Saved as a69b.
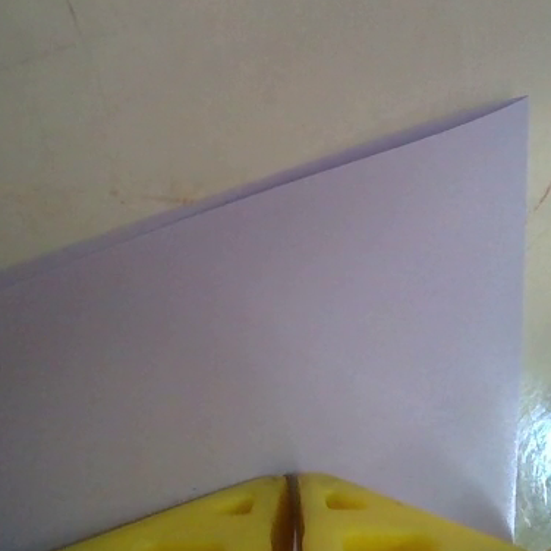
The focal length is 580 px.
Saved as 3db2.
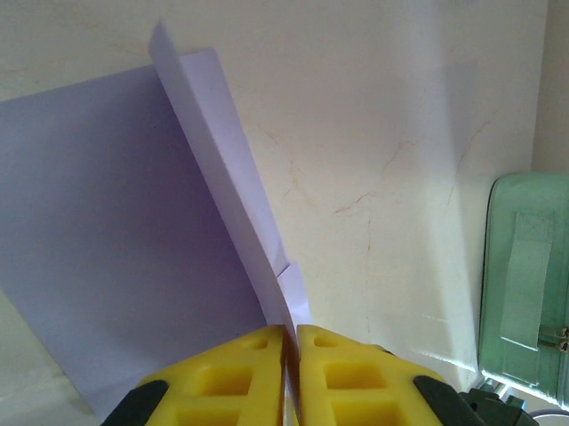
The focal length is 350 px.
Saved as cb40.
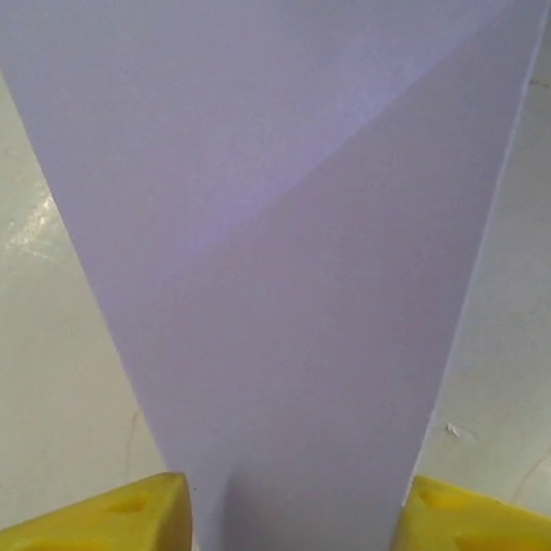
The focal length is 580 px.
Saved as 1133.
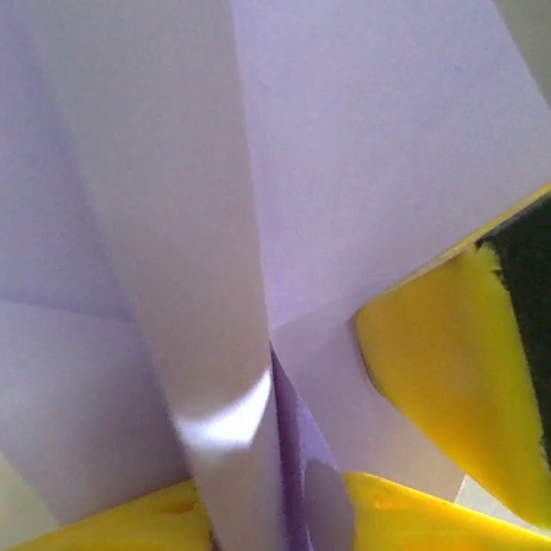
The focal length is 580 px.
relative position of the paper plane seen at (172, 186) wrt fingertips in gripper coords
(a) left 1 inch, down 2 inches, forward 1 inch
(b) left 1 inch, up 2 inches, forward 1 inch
b
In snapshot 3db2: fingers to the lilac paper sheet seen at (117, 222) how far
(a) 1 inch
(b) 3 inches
b
